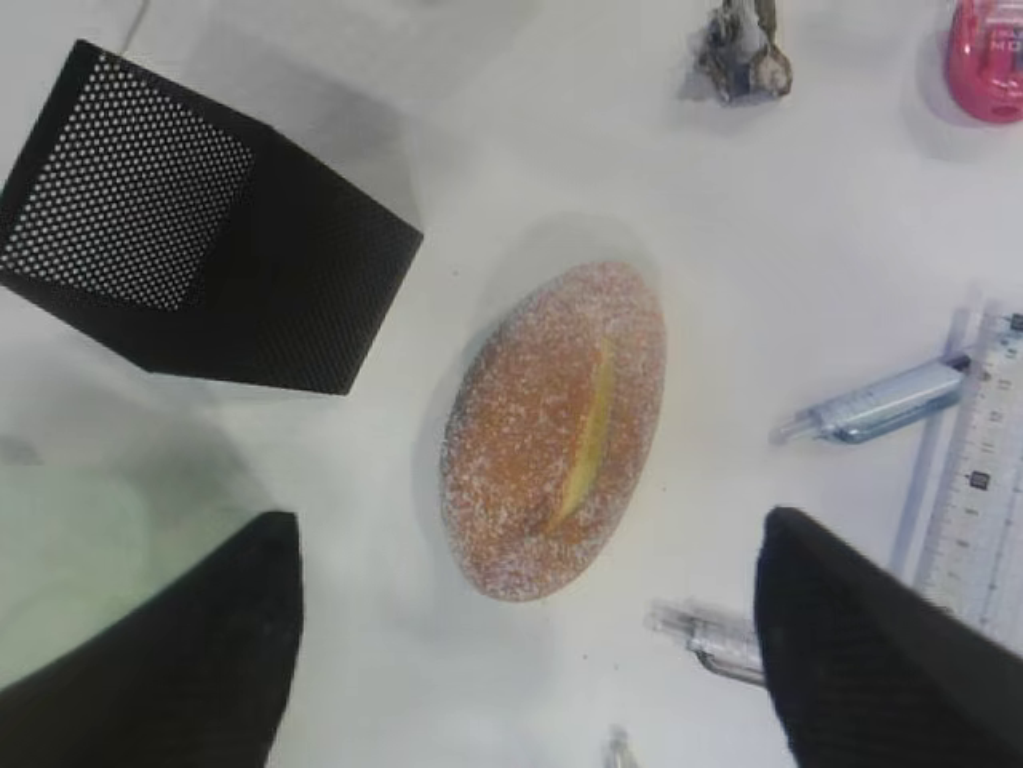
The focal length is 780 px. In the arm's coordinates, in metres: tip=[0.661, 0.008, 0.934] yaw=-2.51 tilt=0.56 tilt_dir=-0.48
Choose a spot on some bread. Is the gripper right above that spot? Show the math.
Bread: at (552, 434)
Going straight down, the gripper lands at: (628, 513)
Gap right in the image: about -0.019 m
Gap up in the image: about 0.023 m
Image right, in the arm's axes = (cos(yaw), sin(yaw)) = (cos(-2.51), sin(-2.51)) = (-0.807, -0.590)
Image up, in the arm's axes = (-sin(yaw), cos(yaw)) = (0.590, -0.807)
Move = gap right * image right + gap up * image up = -0.019 * (-0.807, -0.590) + 0.023 * (0.590, -0.807) = (0.029, -0.007) m
New position = tip + move = (0.661, 0.008) + (0.029, -0.007) = (0.690, 0.001) m
Distance to move = sqrt(0.029^2 + (-0.007)^2) = 0.030 m
Lined up (within 0.02 m)? 0.030 >= 0.02, so no
